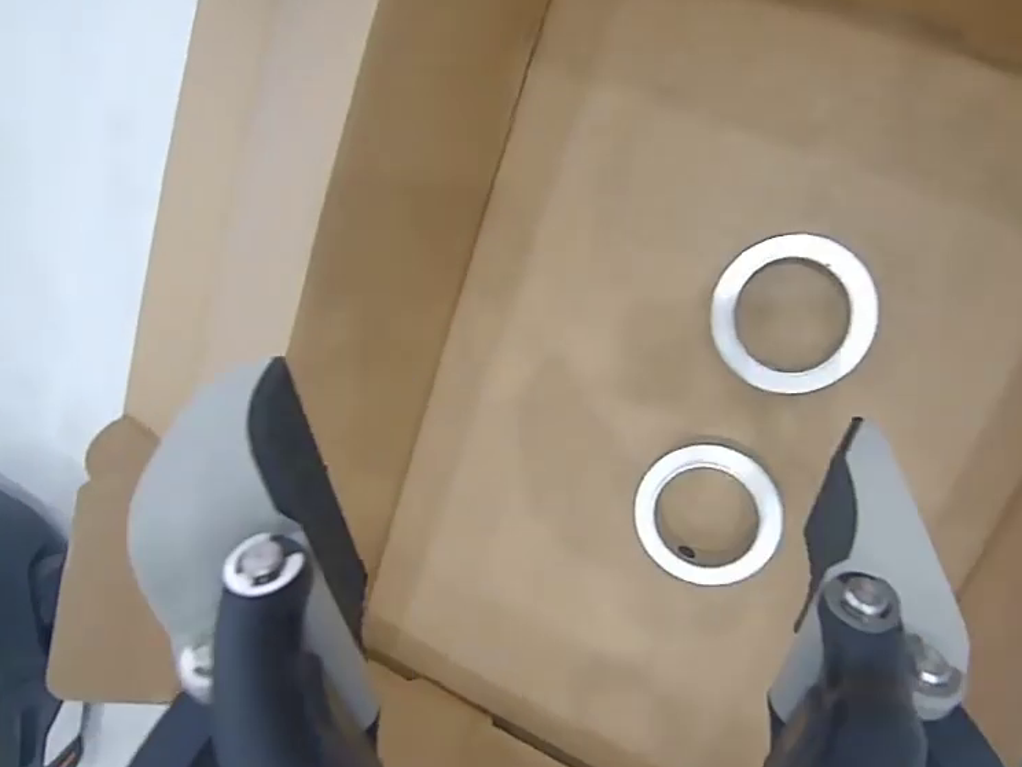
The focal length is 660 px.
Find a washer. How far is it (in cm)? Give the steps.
Position in the image: (823, 252)
Edge pixels: (712, 314), (878, 314)
Apparent span = 878 - 712 = 166 px
Physical span ≈ 4.9 cm
Distance from the camera = focal length * physical span / apparent span = 660 * 4.9 / 166 = 19.5 cm
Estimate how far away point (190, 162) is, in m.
0.36
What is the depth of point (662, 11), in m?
0.21
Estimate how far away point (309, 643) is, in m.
0.08
